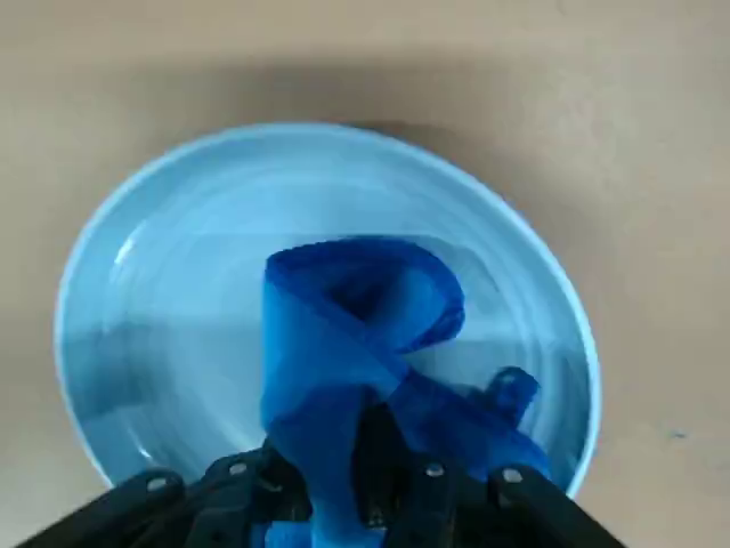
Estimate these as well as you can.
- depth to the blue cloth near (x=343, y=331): 0.130 metres
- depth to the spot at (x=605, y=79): 0.135 metres
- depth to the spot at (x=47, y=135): 0.165 metres
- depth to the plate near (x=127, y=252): 0.161 metres
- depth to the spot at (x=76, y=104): 0.160 metres
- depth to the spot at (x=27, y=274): 0.186 metres
